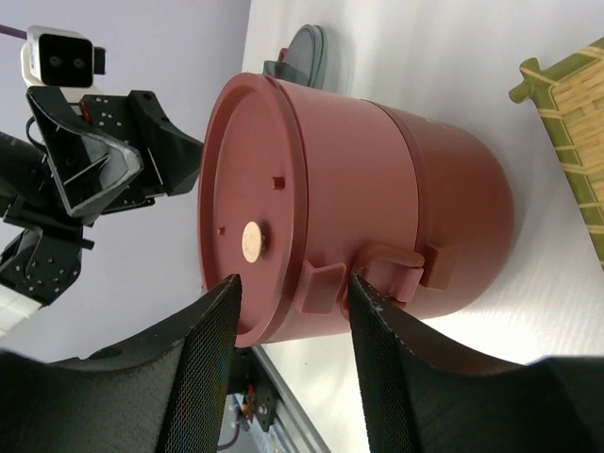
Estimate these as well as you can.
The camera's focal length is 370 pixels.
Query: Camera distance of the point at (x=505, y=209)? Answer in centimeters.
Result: I'd estimate 21 cm.
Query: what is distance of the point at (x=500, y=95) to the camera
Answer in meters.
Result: That's 0.24 m.
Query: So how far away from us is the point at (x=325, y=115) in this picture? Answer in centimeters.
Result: 16 cm.
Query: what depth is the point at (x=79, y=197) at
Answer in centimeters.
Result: I'd estimate 27 cm.
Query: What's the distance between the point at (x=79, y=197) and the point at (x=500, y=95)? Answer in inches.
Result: 12 in
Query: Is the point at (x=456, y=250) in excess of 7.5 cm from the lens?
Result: yep
